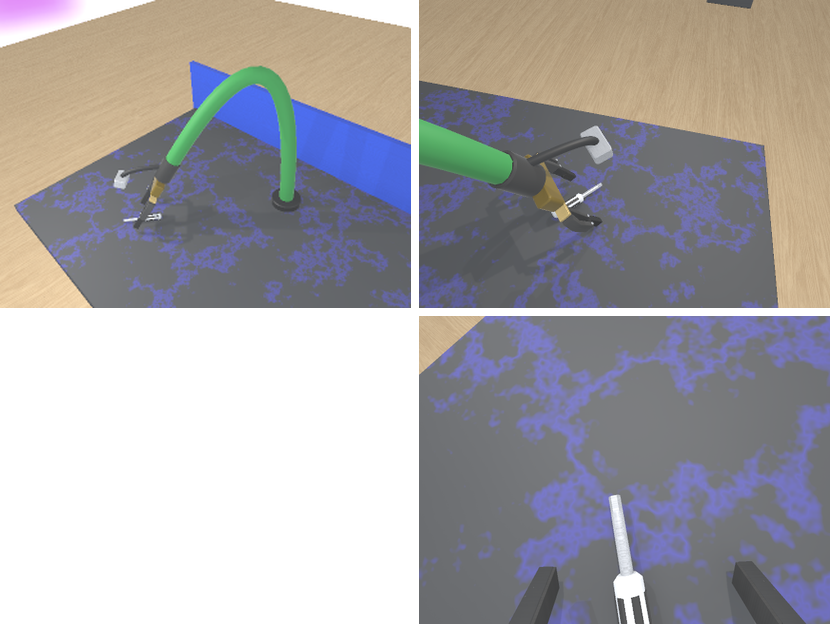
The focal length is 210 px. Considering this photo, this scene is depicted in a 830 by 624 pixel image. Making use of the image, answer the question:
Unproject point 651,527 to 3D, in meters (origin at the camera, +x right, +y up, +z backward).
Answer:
(0.017, -0.037, -0.135)

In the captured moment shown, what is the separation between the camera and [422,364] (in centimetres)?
129.9

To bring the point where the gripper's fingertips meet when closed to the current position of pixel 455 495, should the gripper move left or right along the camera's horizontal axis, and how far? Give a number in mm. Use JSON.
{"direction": "left", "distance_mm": 137}

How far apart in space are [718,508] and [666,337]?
0.14 m

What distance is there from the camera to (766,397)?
148mm

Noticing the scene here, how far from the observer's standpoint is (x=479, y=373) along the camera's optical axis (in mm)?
178

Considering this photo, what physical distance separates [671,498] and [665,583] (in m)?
0.05

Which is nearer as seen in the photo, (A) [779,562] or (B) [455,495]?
(A) [779,562]

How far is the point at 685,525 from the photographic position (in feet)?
0.44

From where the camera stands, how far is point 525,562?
0.14 metres

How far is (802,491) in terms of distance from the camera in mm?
132

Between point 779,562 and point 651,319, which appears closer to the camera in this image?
point 779,562

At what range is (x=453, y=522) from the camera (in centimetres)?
14.9

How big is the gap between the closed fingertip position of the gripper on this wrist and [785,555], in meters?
0.09

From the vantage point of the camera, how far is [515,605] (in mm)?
132

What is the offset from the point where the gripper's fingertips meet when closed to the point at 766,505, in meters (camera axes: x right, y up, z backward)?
(0.078, 0.036, -0.017)

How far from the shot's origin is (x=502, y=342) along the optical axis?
18.3cm

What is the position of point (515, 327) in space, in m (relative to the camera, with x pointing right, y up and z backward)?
(-0.098, 0.127, -0.186)

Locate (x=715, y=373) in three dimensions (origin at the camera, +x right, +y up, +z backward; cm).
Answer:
(6.8, 7.2, -15.6)

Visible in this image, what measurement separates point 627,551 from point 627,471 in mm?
52

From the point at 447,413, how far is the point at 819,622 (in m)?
0.29

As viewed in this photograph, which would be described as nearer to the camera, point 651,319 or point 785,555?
point 785,555

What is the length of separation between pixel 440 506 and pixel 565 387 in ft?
0.42

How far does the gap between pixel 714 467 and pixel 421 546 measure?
21.2cm
